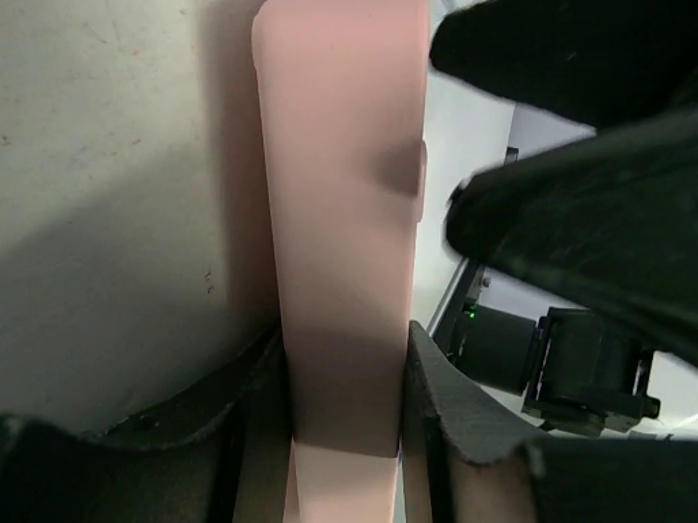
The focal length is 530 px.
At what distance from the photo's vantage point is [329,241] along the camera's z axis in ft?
0.32

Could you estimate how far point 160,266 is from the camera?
0.302ft

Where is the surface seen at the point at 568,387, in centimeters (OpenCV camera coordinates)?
(15.4, 8.9, 36.5)

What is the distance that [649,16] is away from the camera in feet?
0.40

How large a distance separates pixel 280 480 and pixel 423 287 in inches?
8.40

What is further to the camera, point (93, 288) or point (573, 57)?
point (573, 57)

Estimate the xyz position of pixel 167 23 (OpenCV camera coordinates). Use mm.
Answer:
(-27, -35, 80)

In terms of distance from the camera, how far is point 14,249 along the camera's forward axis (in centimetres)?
6.7

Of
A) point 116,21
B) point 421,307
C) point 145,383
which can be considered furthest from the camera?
point 421,307

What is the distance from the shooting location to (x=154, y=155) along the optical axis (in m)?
0.08

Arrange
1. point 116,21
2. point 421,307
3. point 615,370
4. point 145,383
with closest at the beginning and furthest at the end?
point 116,21, point 145,383, point 421,307, point 615,370

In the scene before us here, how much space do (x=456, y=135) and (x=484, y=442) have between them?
0.25 metres

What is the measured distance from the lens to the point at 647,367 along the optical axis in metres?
0.36

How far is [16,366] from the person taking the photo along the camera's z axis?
0.07 m

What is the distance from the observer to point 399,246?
0.322 feet

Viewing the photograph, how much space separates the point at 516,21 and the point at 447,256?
247 millimetres

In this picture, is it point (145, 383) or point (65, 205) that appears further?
point (145, 383)

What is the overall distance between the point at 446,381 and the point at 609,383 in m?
0.31

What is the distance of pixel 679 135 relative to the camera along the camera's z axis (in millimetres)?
65

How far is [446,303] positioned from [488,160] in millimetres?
121

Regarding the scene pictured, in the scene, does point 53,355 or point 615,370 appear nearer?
point 53,355

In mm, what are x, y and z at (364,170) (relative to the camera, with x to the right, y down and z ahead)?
(3, -15, 90)

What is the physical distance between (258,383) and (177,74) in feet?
0.17
